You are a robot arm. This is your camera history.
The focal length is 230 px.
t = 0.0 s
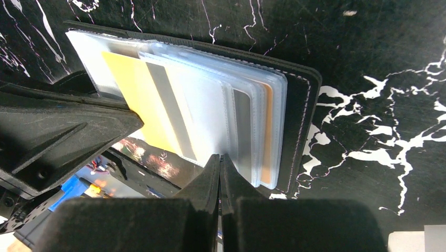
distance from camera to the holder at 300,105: 100 millimetres
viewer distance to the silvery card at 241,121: 111 millimetres
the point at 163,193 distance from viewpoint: 352 millimetres
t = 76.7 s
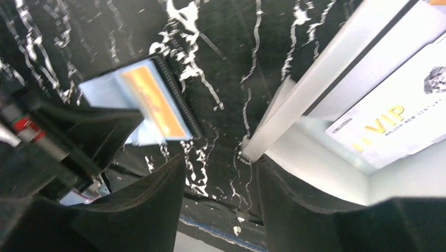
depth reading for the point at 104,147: 241 millimetres
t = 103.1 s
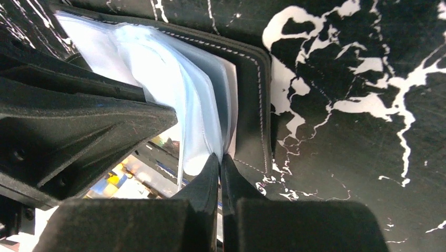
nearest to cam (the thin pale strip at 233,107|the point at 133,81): the thin pale strip at 233,107
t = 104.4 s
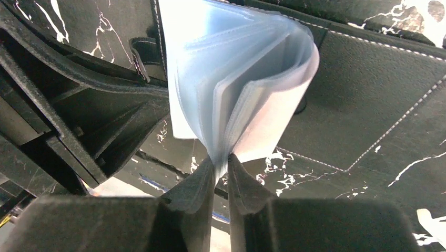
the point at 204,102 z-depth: 117 millimetres
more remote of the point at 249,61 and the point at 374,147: the point at 374,147
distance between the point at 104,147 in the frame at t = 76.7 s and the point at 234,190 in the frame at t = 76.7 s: 162 millimetres
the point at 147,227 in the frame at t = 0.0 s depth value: 31 millimetres
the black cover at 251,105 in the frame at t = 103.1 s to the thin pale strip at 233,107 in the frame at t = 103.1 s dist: 9 millimetres
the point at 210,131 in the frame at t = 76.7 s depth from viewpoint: 251 millimetres
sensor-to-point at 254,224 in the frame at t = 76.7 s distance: 329 millimetres
